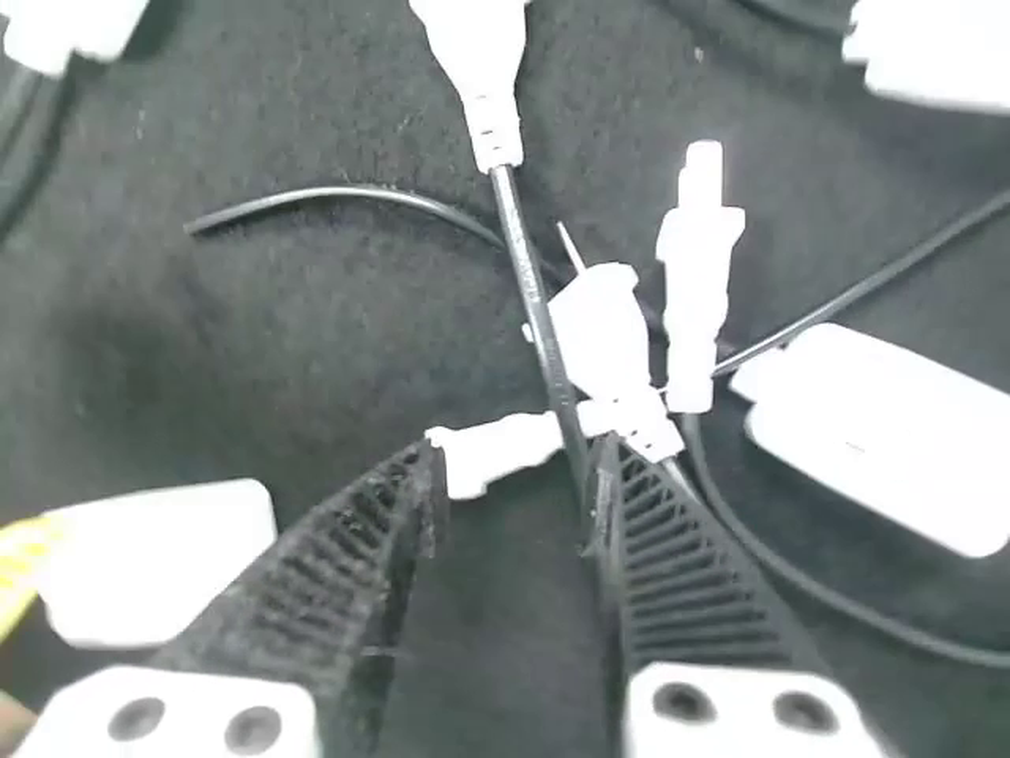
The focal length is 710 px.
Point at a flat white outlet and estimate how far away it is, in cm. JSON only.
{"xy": [884, 428], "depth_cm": 13.6}
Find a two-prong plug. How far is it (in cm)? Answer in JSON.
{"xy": [608, 332], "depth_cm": 14.9}
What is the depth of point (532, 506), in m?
0.166
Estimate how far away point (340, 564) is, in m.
0.098
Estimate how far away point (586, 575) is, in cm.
16.7
